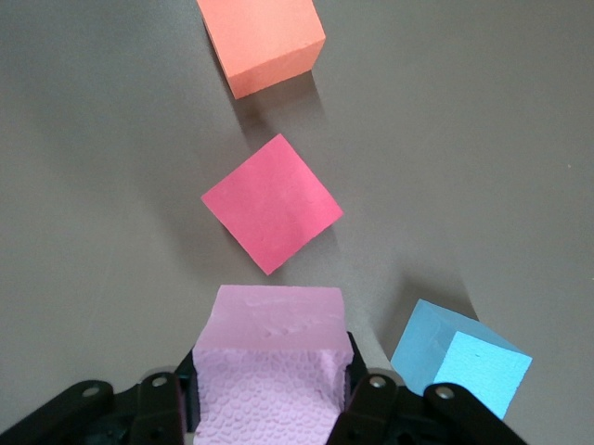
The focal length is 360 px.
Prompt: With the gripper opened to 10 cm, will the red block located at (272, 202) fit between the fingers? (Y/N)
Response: Y

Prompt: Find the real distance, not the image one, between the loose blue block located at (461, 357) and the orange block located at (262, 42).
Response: roughly 23.0 cm

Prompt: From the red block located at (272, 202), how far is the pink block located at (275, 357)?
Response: roughly 10.5 cm

